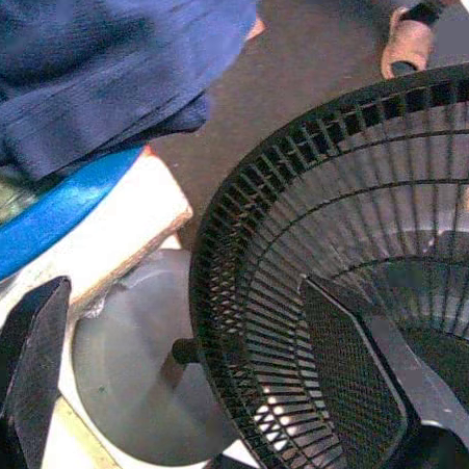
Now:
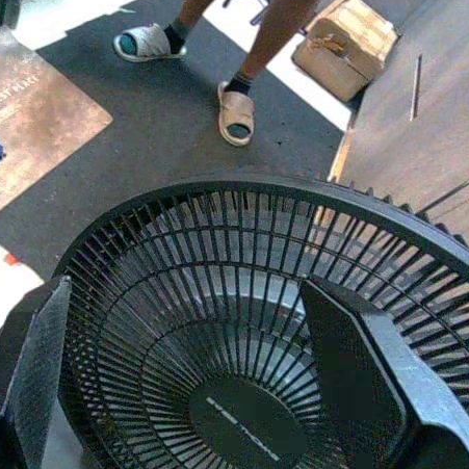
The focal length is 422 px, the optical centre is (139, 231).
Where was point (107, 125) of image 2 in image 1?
[256, 34]
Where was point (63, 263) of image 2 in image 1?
[260, 151]
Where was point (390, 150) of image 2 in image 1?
out of view
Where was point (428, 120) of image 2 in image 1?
out of view
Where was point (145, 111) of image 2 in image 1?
[300, 27]
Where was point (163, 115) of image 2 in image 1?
[320, 36]
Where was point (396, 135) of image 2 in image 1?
out of view
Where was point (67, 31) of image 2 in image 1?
out of view
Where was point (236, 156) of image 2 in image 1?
hidden
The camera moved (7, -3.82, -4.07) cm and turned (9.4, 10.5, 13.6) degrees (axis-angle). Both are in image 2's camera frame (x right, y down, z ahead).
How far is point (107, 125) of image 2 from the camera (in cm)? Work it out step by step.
Same point in image 1: (256, 34)
Lens distortion: small
With the camera's turn undone = (256, 34) rotated by (-9.4, -10.5, -13.6) degrees = (135, 105)
Disparity in x = 135 - 107 = 28 px
Pixels from centre = 135 - 139 = -4 px
Depth = (focal length · move right - pixels from centre · move ahead) / disparity = (422 · 7 - (-4) · (-4.07)) / 28 = (2954 - 16.28) / 28 = 2937.72 / 28 = 104.9 cm
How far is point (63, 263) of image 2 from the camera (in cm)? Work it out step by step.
Same point in image 1: (260, 151)
Lens distortion: small
With the camera's turn undone = (260, 151) rotated by (-9.4, -10.5, -13.6) degrees = (166, 206)
Disparity in x = 166 - 63 = 103 px
Pixels from centre = 166 - 139 = 27 px
Depth = (focal length · move right - pixels from centre · move ahead) / disparity = (422 · 7 - 27 · (-4.07)) / 103 = (2954 - (-109.89)) / 103 = 3063.89 / 103 = 29.7 cm
